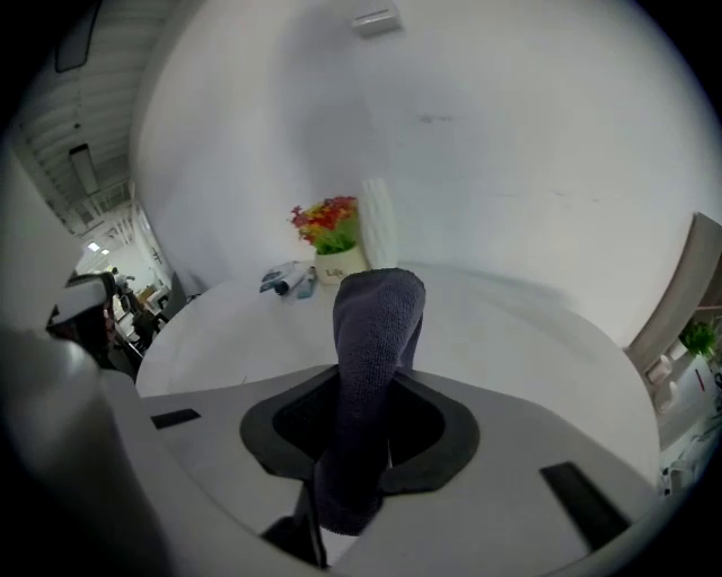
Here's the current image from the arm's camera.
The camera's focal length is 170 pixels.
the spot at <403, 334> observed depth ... 9 centimetres.
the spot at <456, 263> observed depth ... 38 centimetres.
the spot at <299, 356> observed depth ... 25 centimetres.
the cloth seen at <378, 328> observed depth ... 9 centimetres.
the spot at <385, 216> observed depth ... 31 centimetres.
